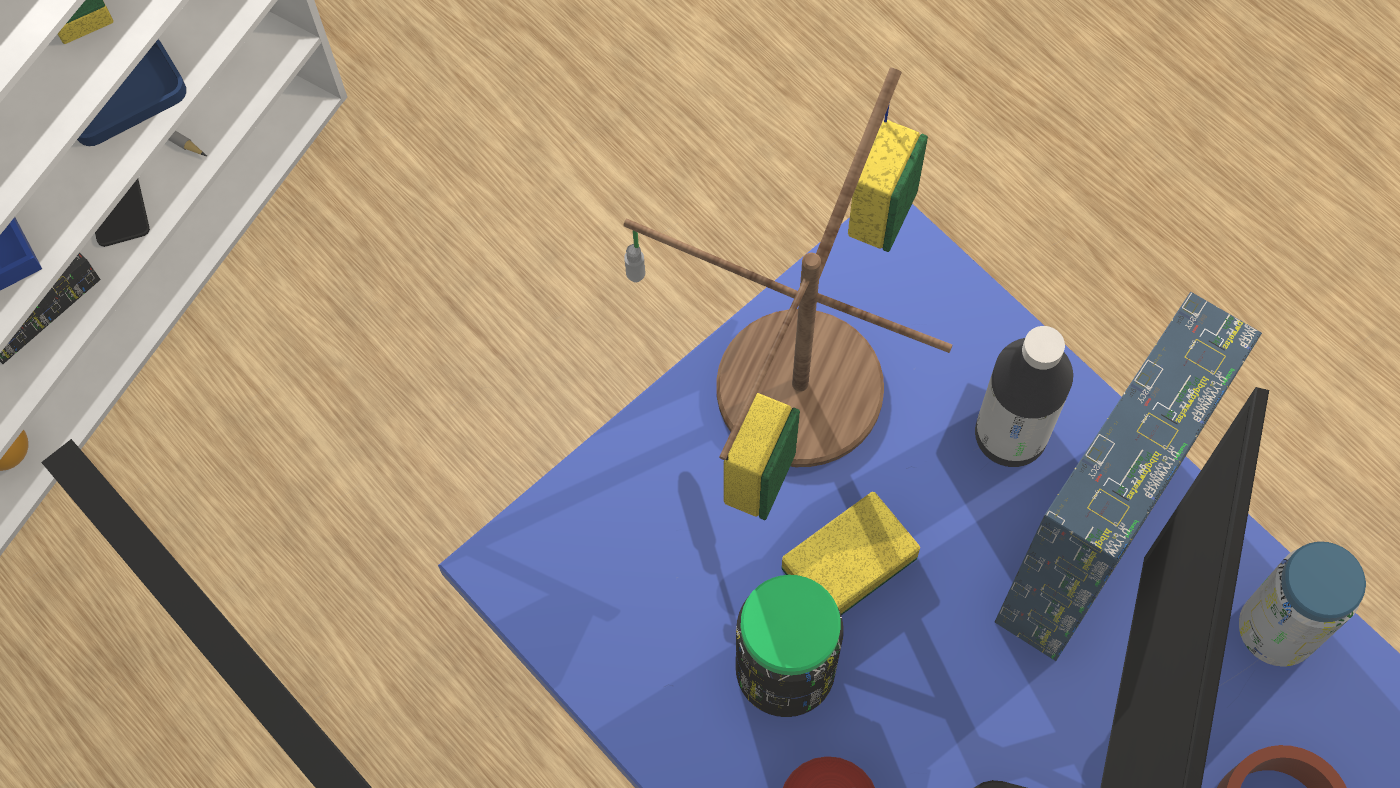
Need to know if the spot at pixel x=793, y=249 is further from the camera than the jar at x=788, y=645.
Yes
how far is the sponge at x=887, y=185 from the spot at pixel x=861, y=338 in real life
0.20 m
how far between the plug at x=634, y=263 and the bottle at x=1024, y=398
0.32 m
